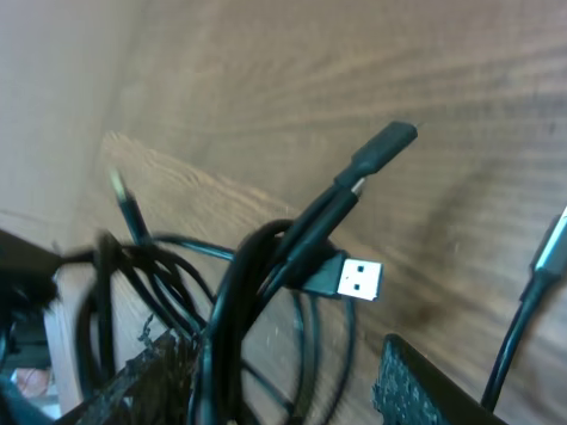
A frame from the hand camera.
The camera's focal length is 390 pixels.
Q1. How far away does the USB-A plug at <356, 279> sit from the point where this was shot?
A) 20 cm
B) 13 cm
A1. B

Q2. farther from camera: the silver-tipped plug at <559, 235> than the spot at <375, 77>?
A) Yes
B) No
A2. B

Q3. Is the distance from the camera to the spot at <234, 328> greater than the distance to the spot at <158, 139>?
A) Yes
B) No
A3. B

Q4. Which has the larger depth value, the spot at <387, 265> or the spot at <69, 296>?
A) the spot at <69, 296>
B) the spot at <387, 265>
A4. A

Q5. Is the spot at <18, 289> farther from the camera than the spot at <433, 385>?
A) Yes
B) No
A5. A

